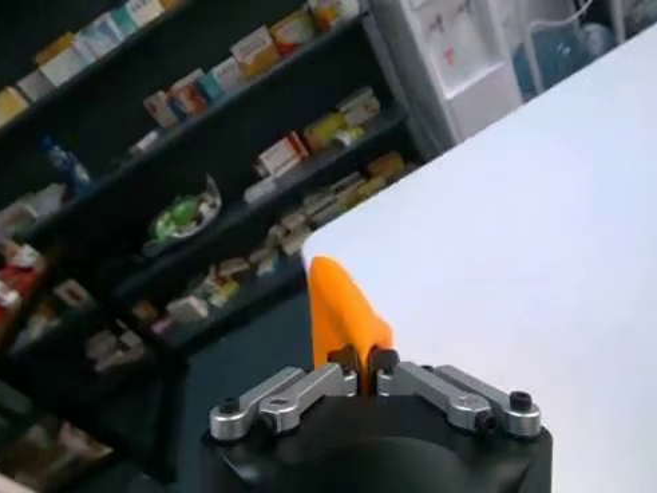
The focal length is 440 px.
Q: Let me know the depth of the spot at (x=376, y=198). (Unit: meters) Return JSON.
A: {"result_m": 0.649}
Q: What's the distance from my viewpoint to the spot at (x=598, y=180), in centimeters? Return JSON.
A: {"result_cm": 45.3}
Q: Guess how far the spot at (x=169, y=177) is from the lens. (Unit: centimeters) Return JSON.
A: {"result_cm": 183.5}
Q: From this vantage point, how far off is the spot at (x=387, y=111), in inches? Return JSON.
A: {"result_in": 67.3}
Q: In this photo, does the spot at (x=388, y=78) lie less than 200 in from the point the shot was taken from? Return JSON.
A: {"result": true}
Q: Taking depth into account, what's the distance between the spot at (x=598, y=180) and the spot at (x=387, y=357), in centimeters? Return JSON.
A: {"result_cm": 35.9}
